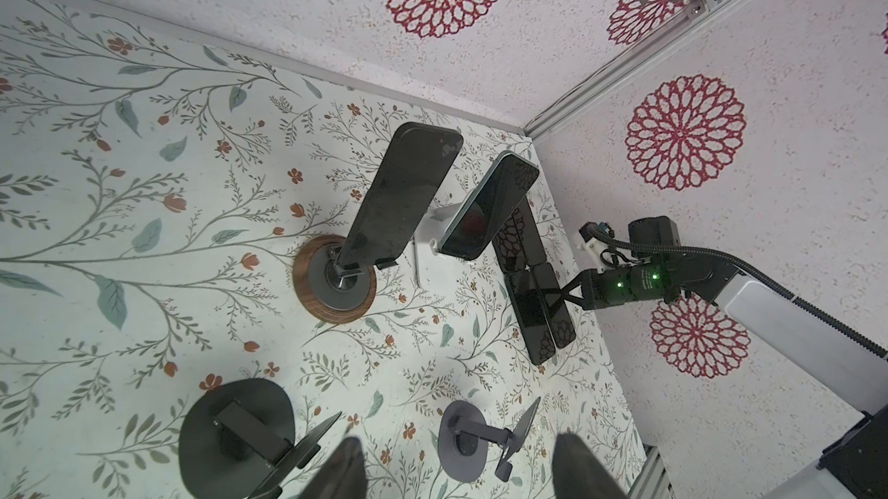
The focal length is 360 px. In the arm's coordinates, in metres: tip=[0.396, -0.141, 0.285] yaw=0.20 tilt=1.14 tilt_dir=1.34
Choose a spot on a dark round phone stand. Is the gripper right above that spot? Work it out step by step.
Dark round phone stand: at (236, 452)
Spot straight below the gripper: (208, 464)
Gap right in the image ≈ 0.016 m
Gap up in the image ≈ 0.008 m
Image right, in the arm's axes = (cos(yaw), sin(yaw)) = (cos(0.20), sin(0.20)) = (0.980, 0.199)
Image up, in the arm's axes = (-sin(yaw), cos(yaw)) = (-0.199, 0.980)
Move = gap right × image right + gap up × image up = 0.016 × (0.980, 0.199) + 0.008 × (-0.199, 0.980) = (0.014, 0.011) m
Target = tip + move = (0.396, -0.141) + (0.014, 0.011) = (0.410, -0.130) m
Distance to move = √(0.014² + 0.011²) = 0.018 m
Lined up (within 0.02 m)? 0.018 < 0.02, so yes
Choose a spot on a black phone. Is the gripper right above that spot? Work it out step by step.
Black phone: at (424, 147)
Spot straight below the gripper: (208, 464)
Gap right in the image ≈ 0.051 m
Gap up in the image ≈ 0.201 m
Image right, in the arm's axes = (cos(yaw), sin(yaw)) = (cos(0.20), sin(0.20)) = (0.980, 0.199)
Image up, in the arm's axes = (-sin(yaw), cos(yaw)) = (-0.199, 0.980)
Move = gap right × image right + gap up × image up = 0.051 × (0.980, 0.199) + 0.201 × (-0.199, 0.980) = (0.010, 0.207) m
Target = tip + move = (0.396, -0.141) + (0.010, 0.207) = (0.406, 0.066) m
Distance to move = √(0.010² + 0.207²) = 0.207 m
Lined up (within 0.02 m)? 0.207 ≥ 0.02, so no
